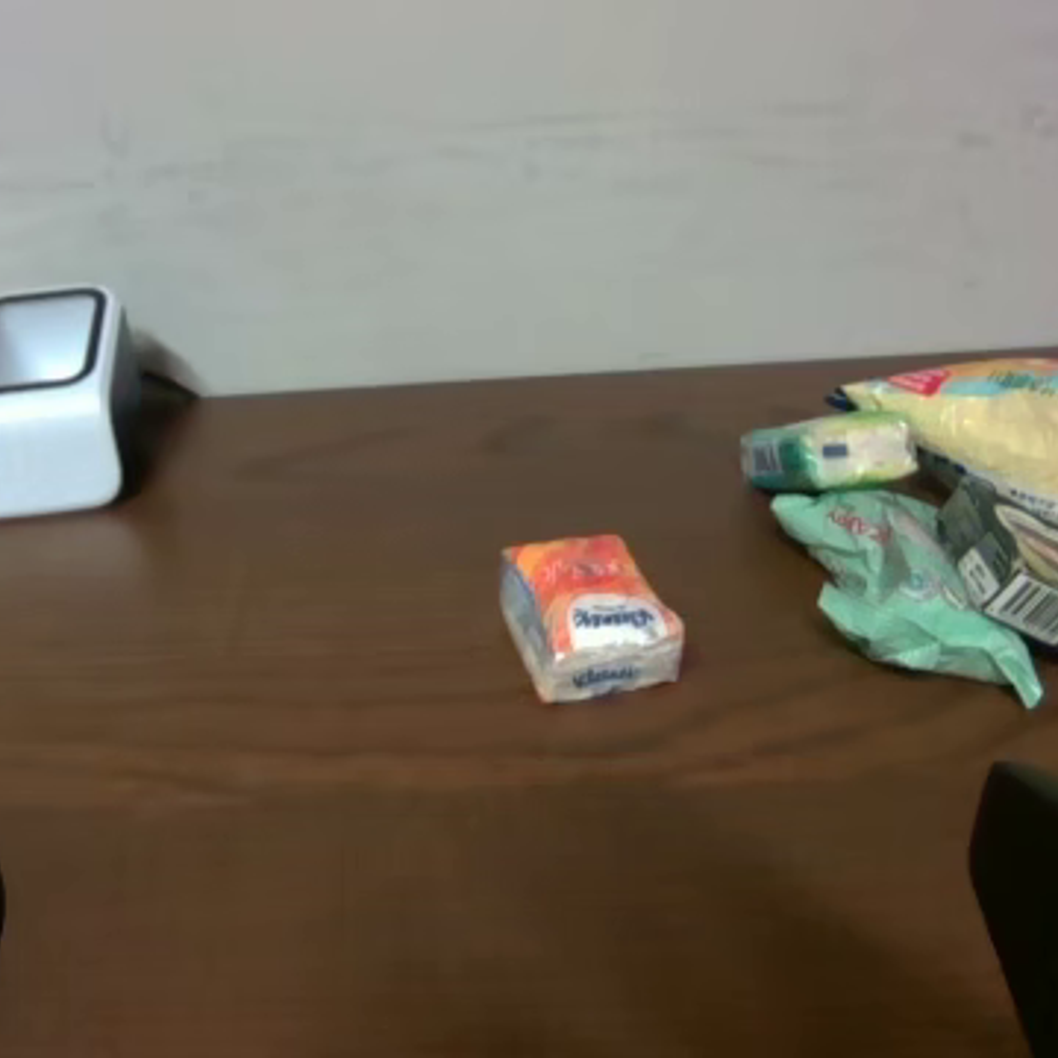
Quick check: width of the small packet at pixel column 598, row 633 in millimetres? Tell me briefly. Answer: About 61mm across.
